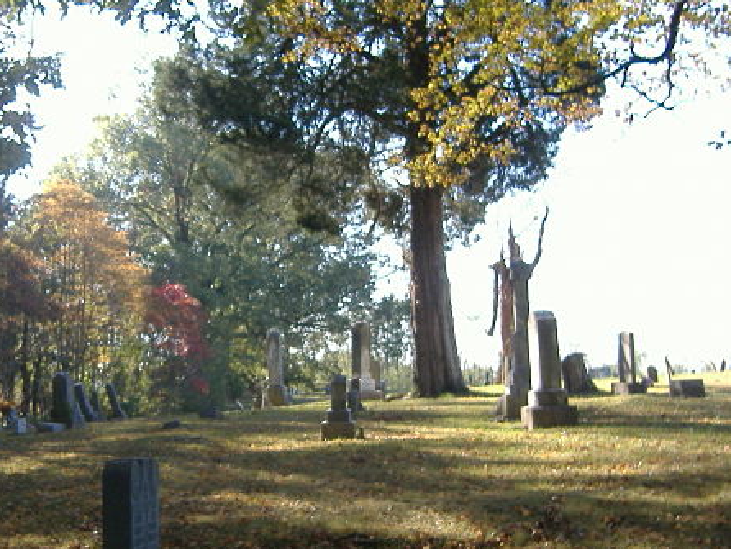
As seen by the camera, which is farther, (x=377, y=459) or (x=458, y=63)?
(x=458, y=63)

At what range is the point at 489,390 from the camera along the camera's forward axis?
30011mm

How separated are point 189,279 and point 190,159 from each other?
657 cm

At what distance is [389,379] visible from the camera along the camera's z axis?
65503 millimetres

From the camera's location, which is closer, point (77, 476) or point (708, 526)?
point (708, 526)

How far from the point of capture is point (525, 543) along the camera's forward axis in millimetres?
10201

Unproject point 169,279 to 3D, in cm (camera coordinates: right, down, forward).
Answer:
(-826, 20, 4651)

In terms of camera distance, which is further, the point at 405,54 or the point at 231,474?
the point at 405,54

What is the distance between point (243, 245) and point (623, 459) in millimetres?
35558

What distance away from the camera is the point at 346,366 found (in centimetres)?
6810

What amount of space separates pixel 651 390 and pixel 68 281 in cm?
2468

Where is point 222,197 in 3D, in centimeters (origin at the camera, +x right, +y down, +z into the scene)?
(-402, -216, 3107)

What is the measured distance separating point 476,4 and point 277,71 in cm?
1141

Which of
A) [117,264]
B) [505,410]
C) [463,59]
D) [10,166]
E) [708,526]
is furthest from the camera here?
[117,264]

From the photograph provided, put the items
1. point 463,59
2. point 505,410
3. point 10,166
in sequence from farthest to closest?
point 463,59 > point 505,410 > point 10,166

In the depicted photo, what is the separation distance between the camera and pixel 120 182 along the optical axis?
50.9 metres

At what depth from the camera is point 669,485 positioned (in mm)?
12329

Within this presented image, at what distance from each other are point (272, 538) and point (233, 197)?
19.4 meters

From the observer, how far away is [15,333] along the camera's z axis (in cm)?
4300

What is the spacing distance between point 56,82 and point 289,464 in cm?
609

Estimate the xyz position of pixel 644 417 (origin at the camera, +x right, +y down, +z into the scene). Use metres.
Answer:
(4.42, 2.28, 18.17)

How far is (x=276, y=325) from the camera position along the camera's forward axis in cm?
4812

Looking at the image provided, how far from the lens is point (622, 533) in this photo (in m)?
10.2
